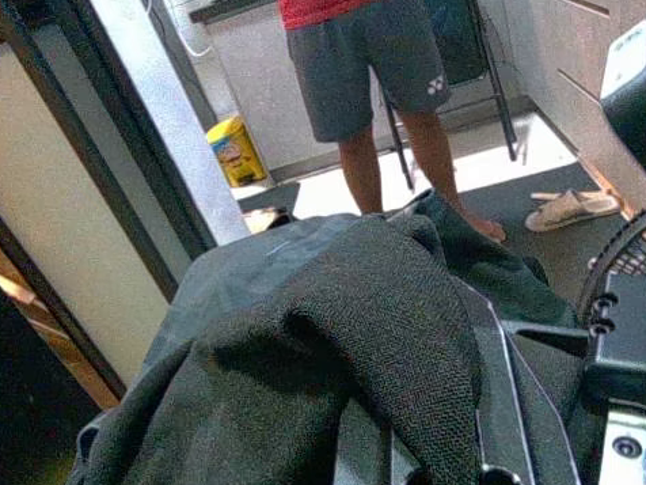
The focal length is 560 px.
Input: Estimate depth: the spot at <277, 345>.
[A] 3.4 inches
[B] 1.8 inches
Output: A
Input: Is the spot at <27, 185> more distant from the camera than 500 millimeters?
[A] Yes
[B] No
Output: A
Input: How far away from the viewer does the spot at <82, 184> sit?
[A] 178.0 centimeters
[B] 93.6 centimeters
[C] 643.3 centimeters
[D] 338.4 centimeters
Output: B
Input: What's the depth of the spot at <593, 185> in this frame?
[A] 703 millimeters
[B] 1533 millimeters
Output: B
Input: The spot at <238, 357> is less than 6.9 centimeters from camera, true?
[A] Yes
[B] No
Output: B
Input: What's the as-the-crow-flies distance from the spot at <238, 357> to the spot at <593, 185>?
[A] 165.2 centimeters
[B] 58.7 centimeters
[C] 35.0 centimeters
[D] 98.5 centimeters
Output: A
